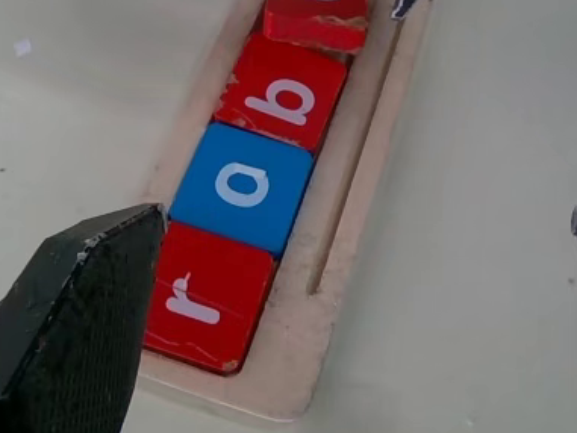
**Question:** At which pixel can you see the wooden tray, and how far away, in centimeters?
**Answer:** (x=358, y=197), 17 centimeters

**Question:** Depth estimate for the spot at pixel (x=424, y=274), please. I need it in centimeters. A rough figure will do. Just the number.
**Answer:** 16

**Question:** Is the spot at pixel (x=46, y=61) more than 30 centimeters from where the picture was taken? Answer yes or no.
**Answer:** no

